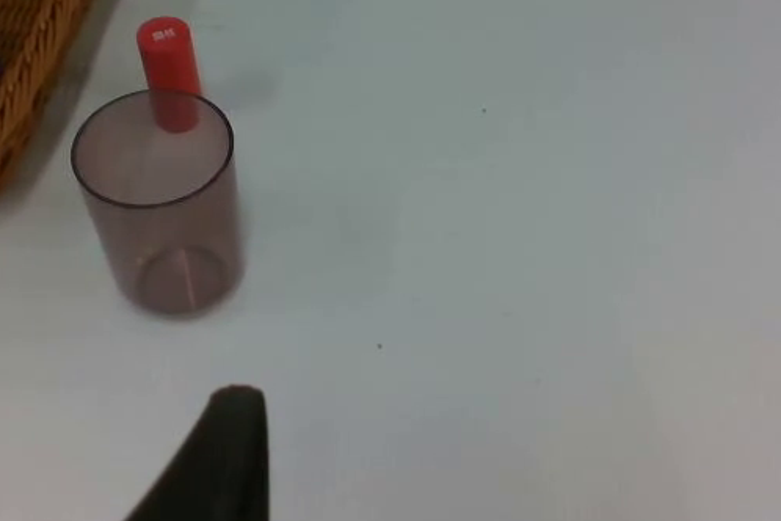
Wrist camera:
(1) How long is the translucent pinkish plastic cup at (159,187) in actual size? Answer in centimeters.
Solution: 10.5
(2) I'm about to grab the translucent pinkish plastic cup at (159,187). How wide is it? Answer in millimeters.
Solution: 62
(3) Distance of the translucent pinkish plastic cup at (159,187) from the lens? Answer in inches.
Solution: 18.3
